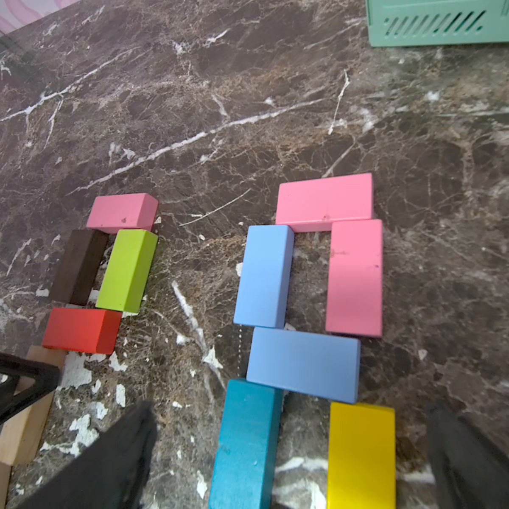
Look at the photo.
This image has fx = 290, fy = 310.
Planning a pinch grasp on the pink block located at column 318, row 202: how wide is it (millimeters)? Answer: It measures about 31mm.
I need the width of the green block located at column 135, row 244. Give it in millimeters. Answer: roughly 34mm
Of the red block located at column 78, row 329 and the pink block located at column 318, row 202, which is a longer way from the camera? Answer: The red block sits farther back.
